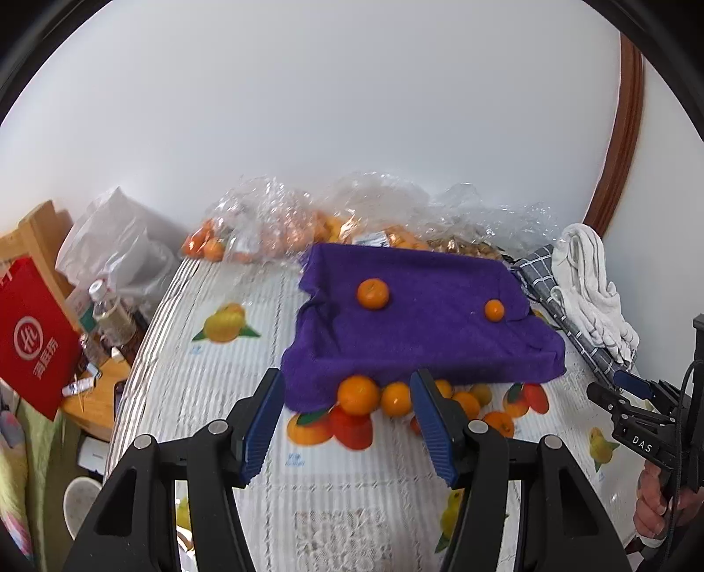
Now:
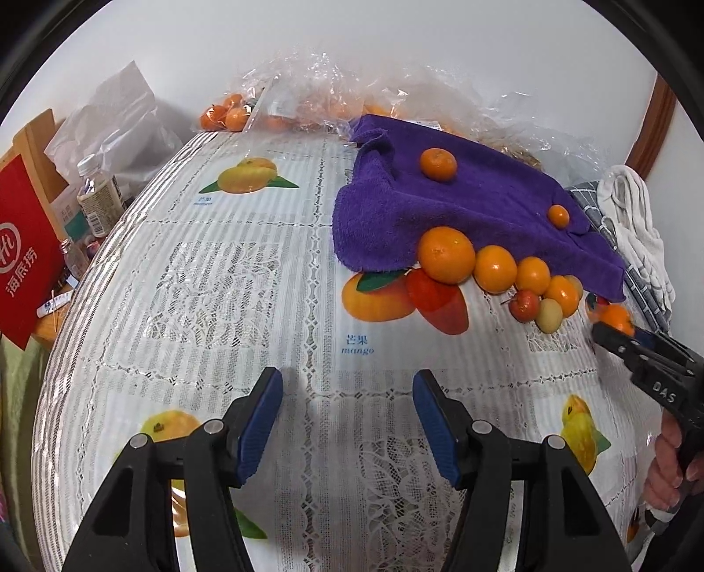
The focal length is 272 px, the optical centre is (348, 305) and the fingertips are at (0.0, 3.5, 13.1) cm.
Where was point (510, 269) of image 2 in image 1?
[407, 401]
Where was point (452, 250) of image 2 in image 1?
[357, 397]
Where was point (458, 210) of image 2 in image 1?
[365, 364]
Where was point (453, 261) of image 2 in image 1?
[358, 404]
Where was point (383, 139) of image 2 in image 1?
[316, 298]
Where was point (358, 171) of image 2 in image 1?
[298, 332]
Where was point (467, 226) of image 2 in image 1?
[374, 372]
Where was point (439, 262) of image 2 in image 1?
[348, 406]
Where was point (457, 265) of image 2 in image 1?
[362, 406]
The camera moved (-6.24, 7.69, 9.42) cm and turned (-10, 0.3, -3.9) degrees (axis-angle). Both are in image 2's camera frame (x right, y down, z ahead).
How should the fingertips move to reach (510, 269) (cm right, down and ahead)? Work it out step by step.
Match in image 1: (407, 401)
Lens distortion: too large to triangulate
Estimated depth: about 16.2 cm
Right of the camera: about 11.2 cm
Down from the camera: about -2.5 cm
Offset = (right, down, depth) - fingertips = (11.2, -2.5, 16.2) - (0.0, 3.5, 13.1) = (11.2, -6.0, 3.1) cm
Between the fingers? no
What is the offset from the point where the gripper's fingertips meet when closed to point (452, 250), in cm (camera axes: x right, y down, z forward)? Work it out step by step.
Match in image 1: (357, 397)
Lens distortion: too large to triangulate
Estimated depth: about 15.8 cm
Right of the camera: about 6.5 cm
Down from the camera: about -3.5 cm
Offset = (right, down, depth) - fingertips = (6.5, -3.5, 15.8) - (0.0, 3.5, 13.1) = (6.5, -7.0, 2.7) cm
Between the fingers? no
